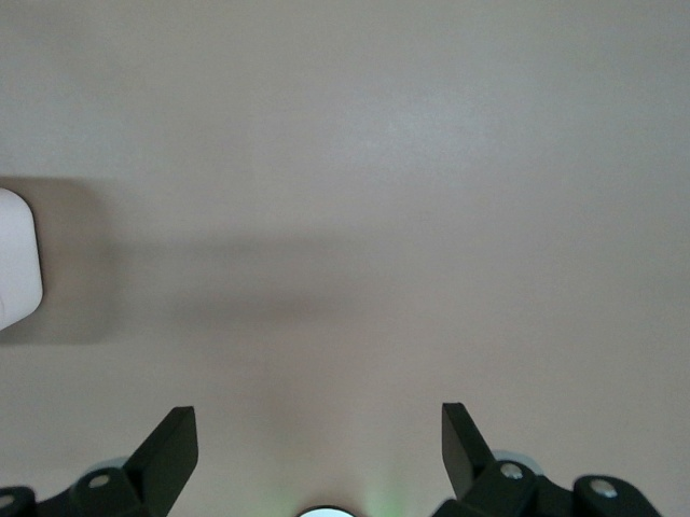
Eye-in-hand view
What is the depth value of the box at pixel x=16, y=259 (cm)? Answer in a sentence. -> Measured from the camera, the box at pixel x=16, y=259 is 55.7 centimetres away.
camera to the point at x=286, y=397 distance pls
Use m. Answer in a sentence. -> The estimated depth of the point at x=286, y=397 from the camera is 0.672 metres.
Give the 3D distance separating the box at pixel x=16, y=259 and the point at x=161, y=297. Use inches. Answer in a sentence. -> The 3D distance between the box at pixel x=16, y=259 and the point at x=161, y=297 comes to 7.4 inches.
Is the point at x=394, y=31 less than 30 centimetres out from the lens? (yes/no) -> no
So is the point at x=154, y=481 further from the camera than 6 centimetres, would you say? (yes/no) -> yes
